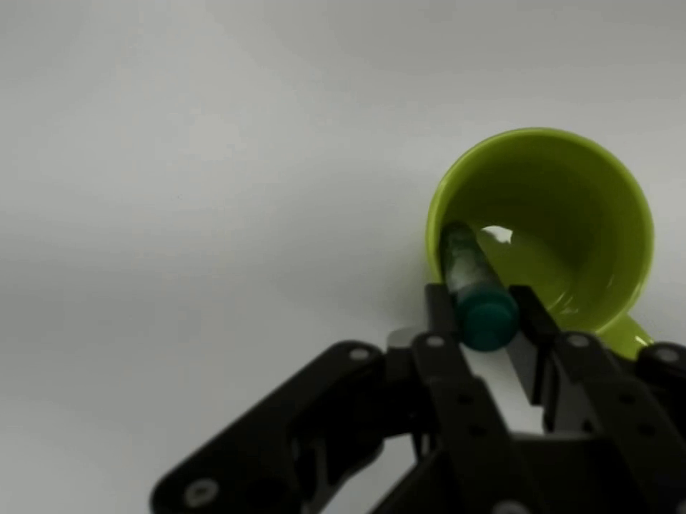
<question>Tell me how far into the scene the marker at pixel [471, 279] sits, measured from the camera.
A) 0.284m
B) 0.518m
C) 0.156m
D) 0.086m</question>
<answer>C</answer>
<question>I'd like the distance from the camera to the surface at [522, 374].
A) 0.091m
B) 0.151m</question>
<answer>B</answer>
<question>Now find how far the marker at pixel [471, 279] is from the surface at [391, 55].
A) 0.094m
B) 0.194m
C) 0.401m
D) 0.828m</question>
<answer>B</answer>
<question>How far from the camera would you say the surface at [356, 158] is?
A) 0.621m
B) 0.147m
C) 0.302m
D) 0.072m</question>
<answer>C</answer>
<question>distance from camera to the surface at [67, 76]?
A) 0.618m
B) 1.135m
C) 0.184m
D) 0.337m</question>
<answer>D</answer>
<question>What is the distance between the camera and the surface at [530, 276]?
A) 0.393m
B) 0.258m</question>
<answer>B</answer>
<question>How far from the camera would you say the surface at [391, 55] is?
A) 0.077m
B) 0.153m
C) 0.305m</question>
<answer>C</answer>
